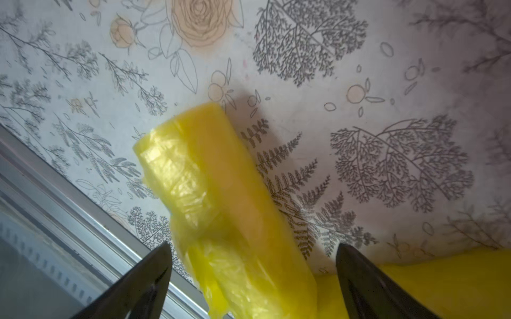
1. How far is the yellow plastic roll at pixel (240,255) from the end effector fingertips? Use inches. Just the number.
0.5
